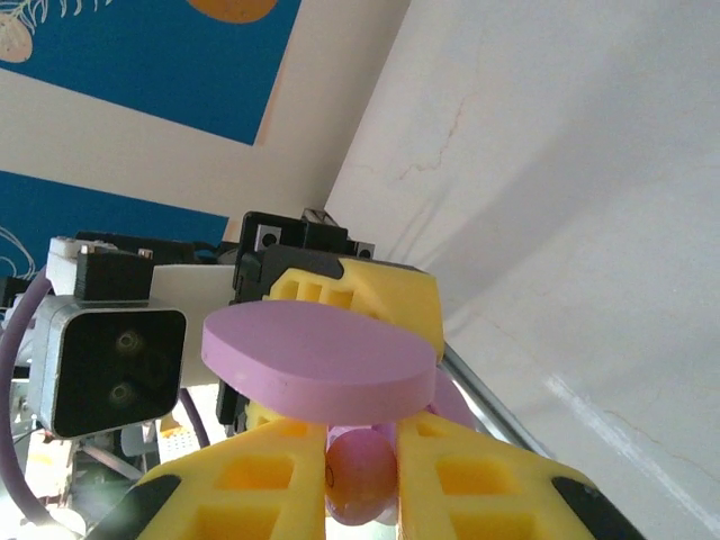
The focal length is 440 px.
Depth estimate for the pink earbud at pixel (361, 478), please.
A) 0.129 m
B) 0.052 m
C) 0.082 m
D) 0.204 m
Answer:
C) 0.082 m
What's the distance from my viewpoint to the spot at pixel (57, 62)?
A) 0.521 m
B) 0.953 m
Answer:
A) 0.521 m
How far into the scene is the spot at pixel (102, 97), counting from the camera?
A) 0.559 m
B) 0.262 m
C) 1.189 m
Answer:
A) 0.559 m
